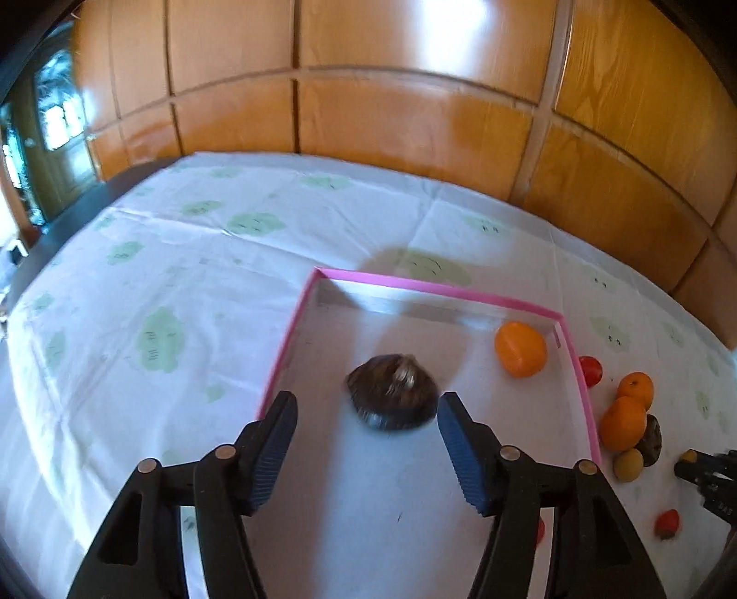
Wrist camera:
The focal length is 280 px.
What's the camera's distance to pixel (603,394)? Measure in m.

0.170

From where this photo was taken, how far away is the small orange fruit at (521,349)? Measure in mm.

156

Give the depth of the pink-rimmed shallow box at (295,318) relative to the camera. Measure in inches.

6.0

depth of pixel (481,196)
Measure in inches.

13.8

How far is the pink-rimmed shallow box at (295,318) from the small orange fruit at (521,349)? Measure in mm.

136

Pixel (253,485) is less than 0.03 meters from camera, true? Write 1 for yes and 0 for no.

0

